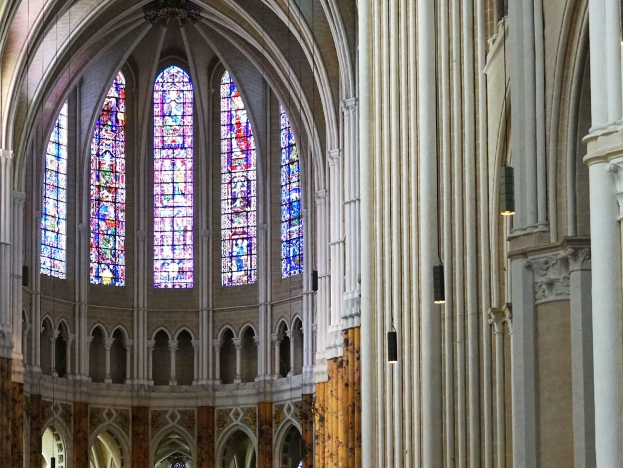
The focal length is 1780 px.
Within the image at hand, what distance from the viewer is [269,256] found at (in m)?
55.8

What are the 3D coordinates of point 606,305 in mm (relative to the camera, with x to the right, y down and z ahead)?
(2910, 708, 17847)

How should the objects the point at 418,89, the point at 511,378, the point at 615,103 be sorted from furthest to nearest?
1. the point at 418,89
2. the point at 511,378
3. the point at 615,103

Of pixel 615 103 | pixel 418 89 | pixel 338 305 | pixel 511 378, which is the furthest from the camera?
pixel 338 305

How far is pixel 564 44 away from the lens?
21005 mm

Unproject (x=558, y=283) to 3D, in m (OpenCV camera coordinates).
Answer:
(2.90, 0.59, 21.24)

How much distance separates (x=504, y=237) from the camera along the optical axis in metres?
26.4

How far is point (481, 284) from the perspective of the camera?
2791 cm

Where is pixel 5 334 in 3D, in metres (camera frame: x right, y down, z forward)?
(-8.14, 2.68, 46.86)

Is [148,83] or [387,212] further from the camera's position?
[148,83]

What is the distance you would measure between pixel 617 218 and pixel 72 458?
37.6 meters

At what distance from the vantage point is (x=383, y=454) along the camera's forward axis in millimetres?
34261

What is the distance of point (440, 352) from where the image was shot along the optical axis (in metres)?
29.5

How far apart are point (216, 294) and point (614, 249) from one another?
39269 mm

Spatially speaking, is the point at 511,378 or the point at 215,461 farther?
the point at 215,461

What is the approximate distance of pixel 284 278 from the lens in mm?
55275

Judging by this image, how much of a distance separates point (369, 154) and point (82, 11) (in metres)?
19.7

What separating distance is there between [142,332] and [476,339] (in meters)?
28.8

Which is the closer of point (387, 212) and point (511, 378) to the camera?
point (511, 378)

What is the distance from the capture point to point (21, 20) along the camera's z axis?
1925 inches

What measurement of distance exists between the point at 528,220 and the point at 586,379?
8.02 ft

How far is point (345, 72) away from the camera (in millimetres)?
46947

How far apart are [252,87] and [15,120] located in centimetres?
877
